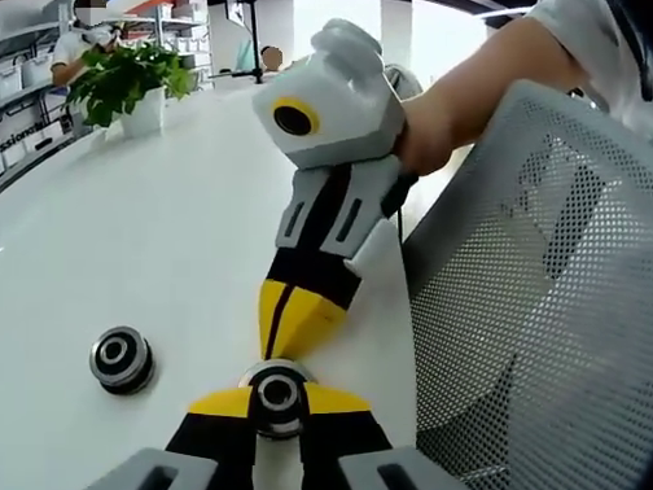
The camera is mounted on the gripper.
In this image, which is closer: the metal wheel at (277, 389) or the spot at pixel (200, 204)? metal wheel at (277, 389)
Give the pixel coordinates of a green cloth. no green cloth in this image
